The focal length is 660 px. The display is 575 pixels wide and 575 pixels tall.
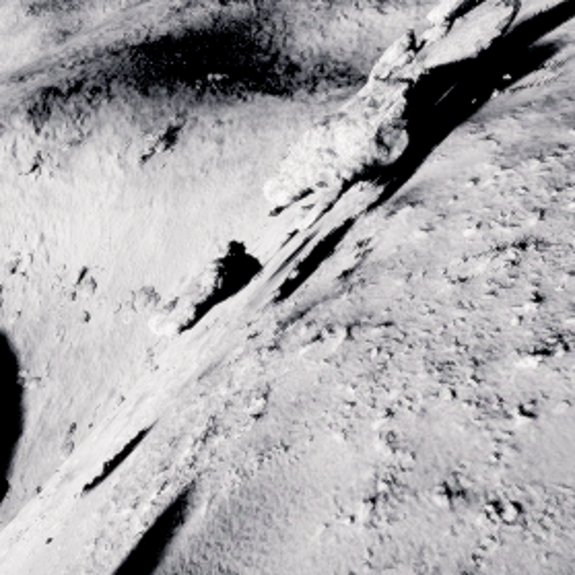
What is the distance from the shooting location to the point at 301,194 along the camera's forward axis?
6.33 meters

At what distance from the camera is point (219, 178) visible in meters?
49.9

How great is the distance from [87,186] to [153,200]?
9.29 m

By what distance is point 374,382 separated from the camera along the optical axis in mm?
2778

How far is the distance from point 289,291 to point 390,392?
277 centimetres

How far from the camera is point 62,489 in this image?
23.1ft

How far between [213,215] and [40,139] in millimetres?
28598

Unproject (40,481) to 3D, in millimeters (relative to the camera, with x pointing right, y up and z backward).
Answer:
(-13235, -10169, -37392)

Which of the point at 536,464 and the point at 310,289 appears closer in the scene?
the point at 536,464

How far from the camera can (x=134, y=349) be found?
41.9 meters

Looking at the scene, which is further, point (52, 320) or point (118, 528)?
point (52, 320)

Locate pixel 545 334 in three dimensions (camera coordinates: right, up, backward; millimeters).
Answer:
(956, -165, -2430)

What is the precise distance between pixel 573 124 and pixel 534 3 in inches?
177

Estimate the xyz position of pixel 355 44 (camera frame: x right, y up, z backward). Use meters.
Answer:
(6.78, 24.40, -63.27)

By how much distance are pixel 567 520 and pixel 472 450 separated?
422 mm

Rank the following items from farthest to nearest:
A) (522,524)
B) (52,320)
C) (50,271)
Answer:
(50,271) → (52,320) → (522,524)

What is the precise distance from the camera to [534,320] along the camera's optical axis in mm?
2533

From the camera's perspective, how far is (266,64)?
66.6m

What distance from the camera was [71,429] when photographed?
39.9 meters

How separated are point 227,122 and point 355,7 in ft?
88.4

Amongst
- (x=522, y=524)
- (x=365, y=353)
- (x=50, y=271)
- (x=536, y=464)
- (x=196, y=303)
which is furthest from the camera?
(x=50, y=271)

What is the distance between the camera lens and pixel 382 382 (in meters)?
2.75

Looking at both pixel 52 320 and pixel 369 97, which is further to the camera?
pixel 52 320
